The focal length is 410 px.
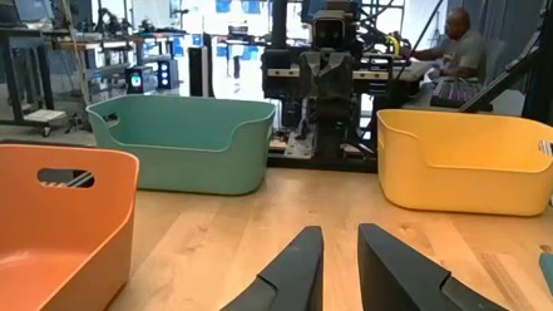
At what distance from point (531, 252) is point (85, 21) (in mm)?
4923

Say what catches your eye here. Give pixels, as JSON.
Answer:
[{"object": "seated person", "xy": [464, 53]}]

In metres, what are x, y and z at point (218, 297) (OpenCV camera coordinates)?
(-0.053, 0.132, 0.371)

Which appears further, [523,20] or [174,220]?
[523,20]

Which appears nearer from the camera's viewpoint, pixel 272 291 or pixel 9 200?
pixel 272 291

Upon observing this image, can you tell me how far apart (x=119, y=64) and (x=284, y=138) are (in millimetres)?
4001

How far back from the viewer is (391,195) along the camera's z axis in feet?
1.995

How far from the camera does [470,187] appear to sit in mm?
569

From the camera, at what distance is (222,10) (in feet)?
15.446

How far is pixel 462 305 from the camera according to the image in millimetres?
61

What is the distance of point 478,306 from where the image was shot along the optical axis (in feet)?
0.198

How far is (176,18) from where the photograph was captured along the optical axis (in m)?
4.766

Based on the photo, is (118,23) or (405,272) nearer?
(405,272)

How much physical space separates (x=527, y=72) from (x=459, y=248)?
0.458 m

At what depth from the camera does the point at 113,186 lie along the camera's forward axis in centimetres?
40.7

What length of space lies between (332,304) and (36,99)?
15.446ft

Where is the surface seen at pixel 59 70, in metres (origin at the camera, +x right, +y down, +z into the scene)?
(-2.243, -0.871, 4.388)

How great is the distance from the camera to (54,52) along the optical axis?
14.141 ft
